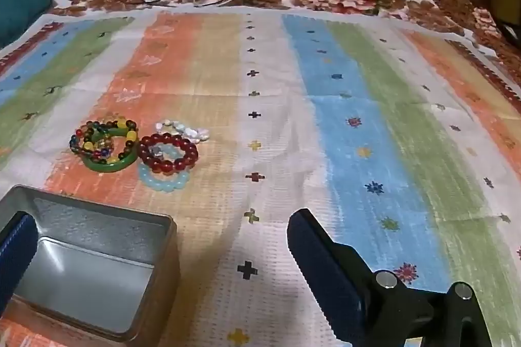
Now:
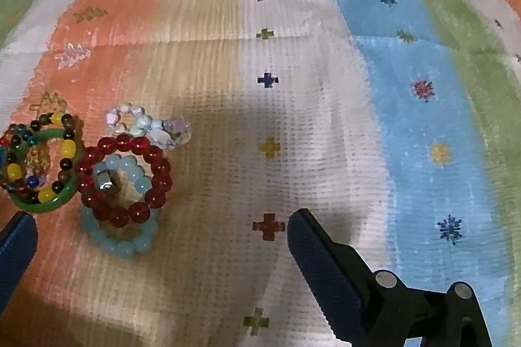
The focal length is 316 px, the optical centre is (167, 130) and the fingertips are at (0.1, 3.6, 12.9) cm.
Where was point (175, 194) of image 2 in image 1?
[199, 163]
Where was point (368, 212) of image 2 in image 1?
[313, 169]
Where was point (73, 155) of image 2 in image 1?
[135, 139]
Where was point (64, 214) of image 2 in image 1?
[122, 173]
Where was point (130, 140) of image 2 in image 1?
[171, 136]
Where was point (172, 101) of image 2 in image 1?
[196, 122]
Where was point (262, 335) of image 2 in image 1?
[255, 224]
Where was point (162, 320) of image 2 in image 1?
[191, 221]
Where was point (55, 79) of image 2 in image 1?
[114, 106]
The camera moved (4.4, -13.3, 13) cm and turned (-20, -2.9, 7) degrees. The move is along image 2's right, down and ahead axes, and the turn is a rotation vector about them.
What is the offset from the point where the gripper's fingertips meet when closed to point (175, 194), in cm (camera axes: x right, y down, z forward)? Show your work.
Match in image 1: (199, 163)
Lens distortion: small
Corrected for the turn = (199, 163) rotated by (20, 2.9, -7) degrees = (213, 46)
Disparity in y = 46 − 194 = -148 px
Pixels from centre = 46 − 130 = -84 px
Depth = (focal length × move down − pixels from centre × move ahead) / disparity = (316 × (-13.3) − (-84) × 13) / (-148) = (-4202.8 − (-1092)) / (-148) = -3110.8 / (-148) = 21.0 cm
Right of the camera = (x − centre x) × depth / focal length = (175 − 167) × 21.0 / 316 = 0.5 cm
Down from the camera = (y − centre y) × depth / focal length = (194 − 130) × 21.0 / 316 = 4.3 cm
From the fingertips = (right, down, depth) − fingertips = (0.5, 4.3, 21.0) − (0.1, 3.6, 12.9) = (0.4, 0.7, 8.1) cm
Between the fingers? no
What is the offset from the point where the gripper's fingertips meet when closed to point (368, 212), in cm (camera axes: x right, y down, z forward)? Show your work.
Match in image 1: (313, 169)
Lens distortion: large, but it has little effect on this depth
Corrected for the turn = (313, 169) rotated by (20, 2.9, -7) degrees = (334, 37)
Disparity in y = 37 − 212 = -175 px
Pixels from centre = 37 − 130 = -93 px
Depth = (focal length × move down − pixels from centre × move ahead) / disparity = (316 × (-13.3) − (-93) × 13) / (-175) = (-4202.8 − (-1209)) / (-175) = -2993.8 / (-175) = 17.1 cm
Right of the camera ≈ 13.2 cm
Down from the camera ≈ 5.3 cm
From the fingertips = (right, down, depth) − fingertips = (13.2, 5.3, 17.1) − (0.1, 3.6, 12.9) = (13.1, 1.7, 4.2) cm
Between the fingers? no
